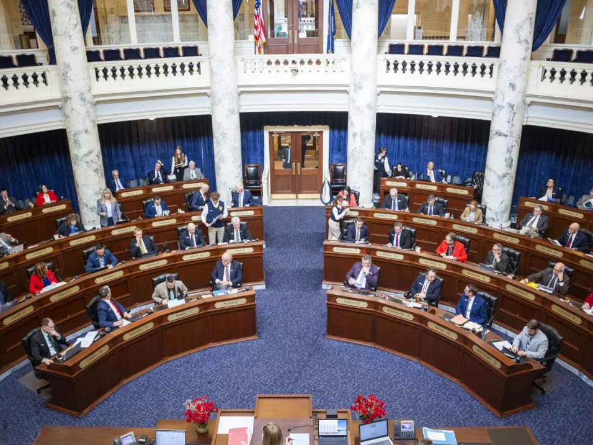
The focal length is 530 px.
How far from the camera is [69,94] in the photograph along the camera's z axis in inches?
419

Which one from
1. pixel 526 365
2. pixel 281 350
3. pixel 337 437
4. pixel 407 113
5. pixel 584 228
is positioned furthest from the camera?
pixel 407 113

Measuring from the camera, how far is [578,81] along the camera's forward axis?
9911mm

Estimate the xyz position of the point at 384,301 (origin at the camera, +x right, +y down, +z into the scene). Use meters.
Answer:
(1.28, 1.15, 7.72)

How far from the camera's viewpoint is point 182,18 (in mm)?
13571

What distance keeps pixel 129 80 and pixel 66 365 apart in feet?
23.6

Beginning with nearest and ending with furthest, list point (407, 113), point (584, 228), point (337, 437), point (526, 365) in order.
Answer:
point (337, 437), point (526, 365), point (584, 228), point (407, 113)

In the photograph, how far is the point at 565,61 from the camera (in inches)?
455

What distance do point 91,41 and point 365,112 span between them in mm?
7026

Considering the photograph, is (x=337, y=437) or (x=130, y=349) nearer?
(x=337, y=437)

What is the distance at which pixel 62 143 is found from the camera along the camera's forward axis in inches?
519

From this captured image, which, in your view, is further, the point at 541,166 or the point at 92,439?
the point at 541,166

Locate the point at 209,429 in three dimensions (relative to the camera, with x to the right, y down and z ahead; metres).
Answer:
(-0.90, 2.14, 5.47)

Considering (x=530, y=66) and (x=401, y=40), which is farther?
(x=401, y=40)

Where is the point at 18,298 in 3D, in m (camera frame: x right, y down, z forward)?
(-4.34, 1.19, 8.26)

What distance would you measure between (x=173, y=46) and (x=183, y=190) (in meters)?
3.61

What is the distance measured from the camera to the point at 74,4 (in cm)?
1016

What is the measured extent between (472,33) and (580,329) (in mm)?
8662

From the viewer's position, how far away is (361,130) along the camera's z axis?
1197cm

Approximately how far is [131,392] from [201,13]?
9.04 meters

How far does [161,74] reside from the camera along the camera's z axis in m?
11.9

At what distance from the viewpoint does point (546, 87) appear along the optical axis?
10332mm

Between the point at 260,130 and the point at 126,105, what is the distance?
3.87 metres
